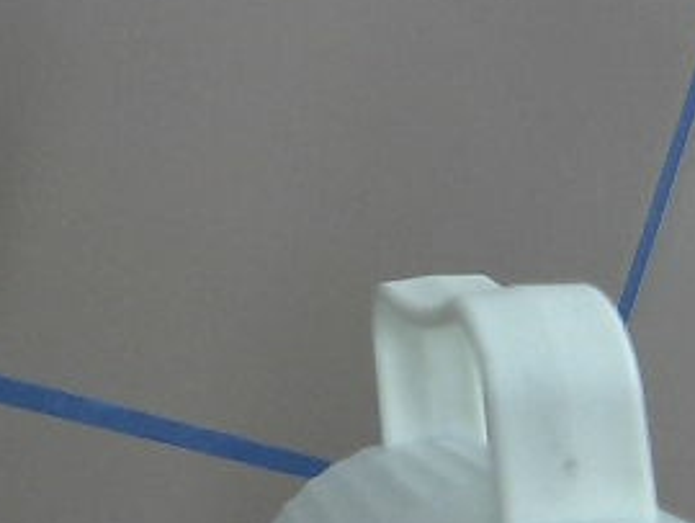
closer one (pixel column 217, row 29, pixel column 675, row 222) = Pixel column 217, row 29
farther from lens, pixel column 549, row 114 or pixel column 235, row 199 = Pixel column 549, row 114
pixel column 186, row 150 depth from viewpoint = 457 mm
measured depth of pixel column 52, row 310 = 434 mm
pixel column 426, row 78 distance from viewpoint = 523 mm
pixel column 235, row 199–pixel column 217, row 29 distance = 68 mm
